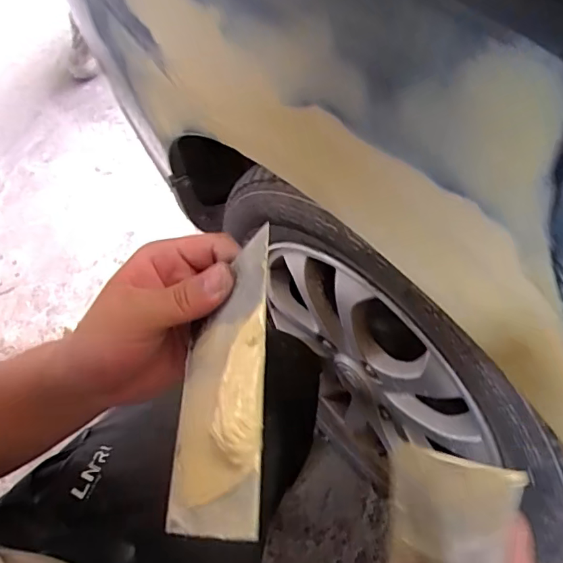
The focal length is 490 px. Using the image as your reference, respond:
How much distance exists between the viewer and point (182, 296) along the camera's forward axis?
27.5 centimetres

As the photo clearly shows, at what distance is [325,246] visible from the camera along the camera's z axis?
1.675 ft

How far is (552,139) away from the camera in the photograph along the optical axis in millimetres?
192

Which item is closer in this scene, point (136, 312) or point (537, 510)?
point (136, 312)

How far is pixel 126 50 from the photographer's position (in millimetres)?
519

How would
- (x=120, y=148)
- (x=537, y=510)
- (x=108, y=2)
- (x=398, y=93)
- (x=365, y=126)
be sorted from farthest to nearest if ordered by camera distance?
(x=120, y=148), (x=108, y=2), (x=537, y=510), (x=365, y=126), (x=398, y=93)

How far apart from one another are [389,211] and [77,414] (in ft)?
0.84

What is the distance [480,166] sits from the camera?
8.77 inches

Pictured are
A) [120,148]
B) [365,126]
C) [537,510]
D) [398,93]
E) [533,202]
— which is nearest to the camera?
[533,202]

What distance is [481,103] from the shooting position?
0.21m

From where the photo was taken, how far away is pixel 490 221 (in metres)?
0.23

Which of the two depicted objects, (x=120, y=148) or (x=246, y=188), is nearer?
(x=246, y=188)

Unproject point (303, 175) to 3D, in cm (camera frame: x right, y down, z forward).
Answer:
(1.5, -7.2, 33.1)

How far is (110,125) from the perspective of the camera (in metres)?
1.50

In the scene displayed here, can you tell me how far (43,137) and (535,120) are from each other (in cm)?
152.0

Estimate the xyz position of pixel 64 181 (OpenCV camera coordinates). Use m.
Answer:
(-0.603, -0.280, 1.374)

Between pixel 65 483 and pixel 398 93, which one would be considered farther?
pixel 65 483

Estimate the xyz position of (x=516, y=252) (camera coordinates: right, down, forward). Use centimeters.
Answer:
(11.2, -1.4, 23.0)

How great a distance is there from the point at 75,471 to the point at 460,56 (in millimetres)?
501

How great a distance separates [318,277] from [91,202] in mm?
996

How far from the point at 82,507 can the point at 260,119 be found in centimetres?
41.1

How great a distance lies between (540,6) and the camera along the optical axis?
0.17m

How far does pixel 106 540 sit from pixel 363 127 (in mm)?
463
